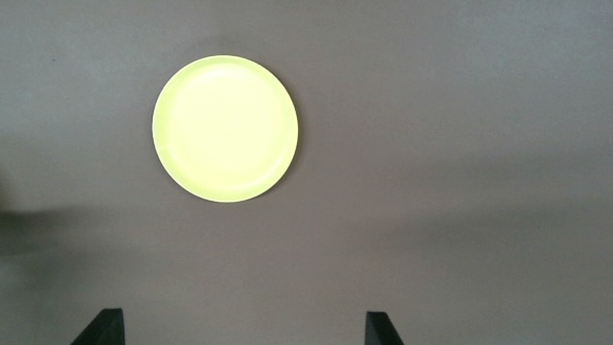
Query: What's the z-distance of the yellow plate seen at (225, 118) from the camera in m? Reply in plain English.
Result: In this image, the depth of the yellow plate seen at (225, 118) is roughly 0.531 metres.
Query: in the cam frame, jaws up or down toward the yellow plate seen at (225, 118)
Reply in plain English.
Result: To point right at the yellow plate seen at (225, 118), the image-frame shift for the gripper is up.
Query: Is the yellow plate seen at (225, 118) to the gripper's left or to its right? Reply in plain English.
Result: From the hand's current position, the yellow plate seen at (225, 118) is to the left.
